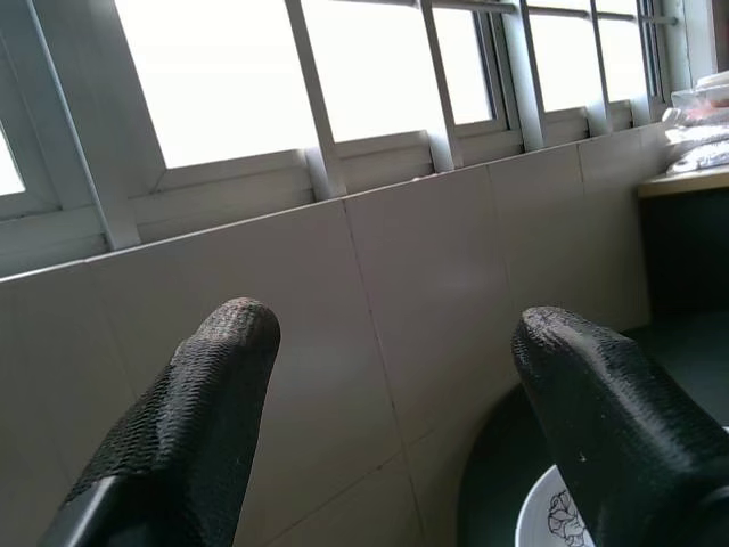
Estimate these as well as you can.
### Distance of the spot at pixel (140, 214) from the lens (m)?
It's about 0.369 m away.

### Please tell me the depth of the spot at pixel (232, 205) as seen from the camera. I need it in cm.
Depth: 42.1 cm.

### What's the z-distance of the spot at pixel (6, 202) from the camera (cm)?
About 32.2 cm.

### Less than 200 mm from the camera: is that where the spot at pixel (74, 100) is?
no

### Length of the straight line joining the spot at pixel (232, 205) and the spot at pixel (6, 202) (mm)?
Just about 163 mm.

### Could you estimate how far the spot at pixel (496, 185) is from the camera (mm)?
It's about 519 mm away.

